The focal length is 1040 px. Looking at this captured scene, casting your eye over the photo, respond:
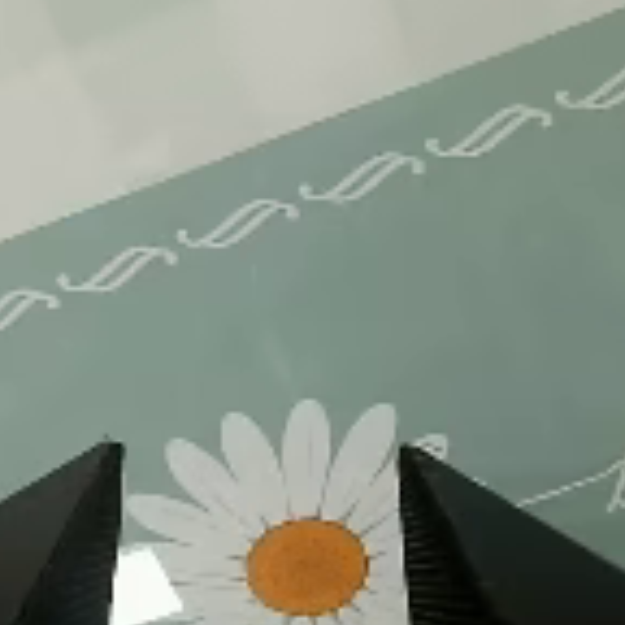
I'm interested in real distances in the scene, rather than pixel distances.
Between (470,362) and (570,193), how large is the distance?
54 millimetres

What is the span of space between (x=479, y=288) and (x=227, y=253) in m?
0.069

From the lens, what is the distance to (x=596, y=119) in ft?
0.878

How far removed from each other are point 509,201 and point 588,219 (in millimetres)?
22

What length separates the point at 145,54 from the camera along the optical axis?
0.255 metres

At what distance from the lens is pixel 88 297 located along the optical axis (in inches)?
11.07

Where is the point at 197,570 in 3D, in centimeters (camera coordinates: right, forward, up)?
(-3.5, 32.0, -8.0)

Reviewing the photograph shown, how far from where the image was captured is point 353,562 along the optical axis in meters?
0.321

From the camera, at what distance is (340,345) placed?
0.290m

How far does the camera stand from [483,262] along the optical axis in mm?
282

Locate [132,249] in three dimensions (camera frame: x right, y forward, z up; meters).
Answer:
(-0.048, 0.276, 0.017)

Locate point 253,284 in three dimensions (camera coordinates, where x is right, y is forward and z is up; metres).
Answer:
(-0.016, 0.282, 0.008)

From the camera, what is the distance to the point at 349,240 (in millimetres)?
278

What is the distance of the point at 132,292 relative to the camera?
0.922ft

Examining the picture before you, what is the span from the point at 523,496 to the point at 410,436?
1.61 inches

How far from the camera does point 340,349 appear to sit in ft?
0.955

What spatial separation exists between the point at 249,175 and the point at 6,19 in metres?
0.070

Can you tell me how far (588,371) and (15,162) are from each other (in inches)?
6.55
